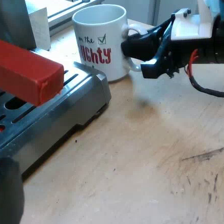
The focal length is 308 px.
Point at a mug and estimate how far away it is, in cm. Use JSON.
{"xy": [101, 40], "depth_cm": 43.6}
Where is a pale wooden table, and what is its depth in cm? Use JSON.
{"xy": [157, 148], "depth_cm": 38.1}
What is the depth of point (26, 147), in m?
0.307
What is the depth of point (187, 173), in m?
0.353
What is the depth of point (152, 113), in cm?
43.5
